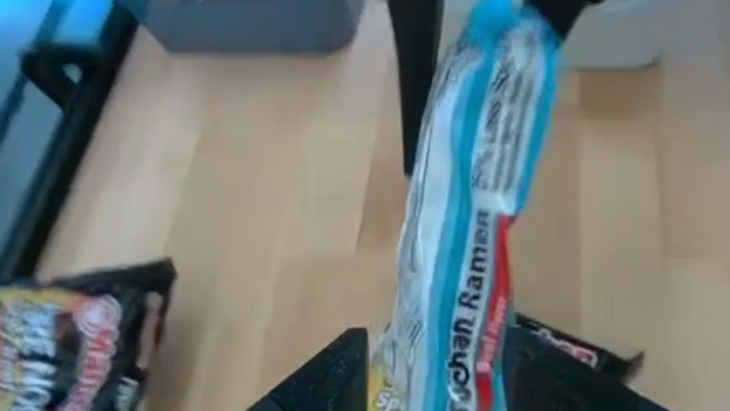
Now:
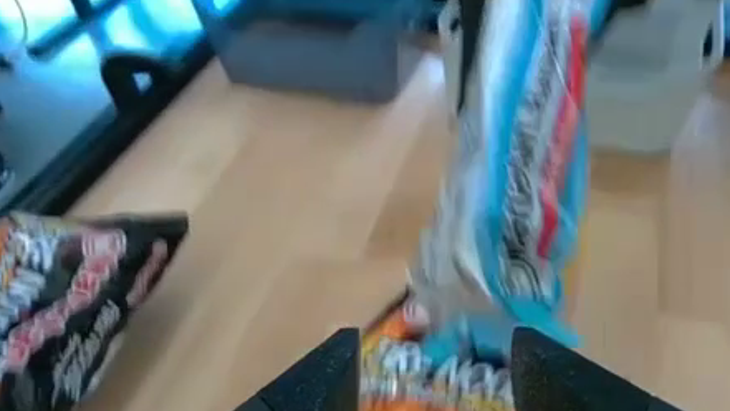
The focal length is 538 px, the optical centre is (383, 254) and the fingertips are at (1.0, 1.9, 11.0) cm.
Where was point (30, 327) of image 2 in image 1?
out of view
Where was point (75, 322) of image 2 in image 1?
[98, 406]
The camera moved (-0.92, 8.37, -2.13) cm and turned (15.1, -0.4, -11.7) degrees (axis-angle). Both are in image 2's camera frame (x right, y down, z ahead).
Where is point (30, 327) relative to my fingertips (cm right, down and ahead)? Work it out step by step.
Same point in image 1: out of view, so can't triangulate
Depth ≈ 26.7 cm
Right of the camera ≈ -17.8 cm
Down from the camera ≈ 3.7 cm
Offset = (right, down, depth) - fingertips = (-17.8, 3.7, 26.7) - (1.0, 1.9, 11.0) = (-18.8, 1.8, 15.7) cm
Between the fingers? no
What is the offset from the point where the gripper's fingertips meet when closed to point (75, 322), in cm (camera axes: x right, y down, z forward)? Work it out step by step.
Same point in image 1: (98, 406)
Lens distortion: small
Corrected for the turn = (98, 406) rotated by (-15.1, 0.4, 11.7) degrees = (31, 503)
Parallax in y = 503 - 322 = 181 px
Pixels from centre = 503 - 254 = 249 px
Depth = (focal length × move down - pixels from centre × move ahead) / parallax = (538 × 8.37 - 249 × (-2.13)) / 181 = (4503.06 - (-530.37)) / 181 = 5033.43 / 181 = 27.8 cm
Right of the camera ≈ -16.1 cm
Down from the camera ≈ 3.6 cm
Offset = (right, down, depth) - fingertips = (-16.1, 3.6, 27.8) - (1.0, 1.9, 11.0) = (-17.1, 1.7, 16.8) cm
Between the fingers? no
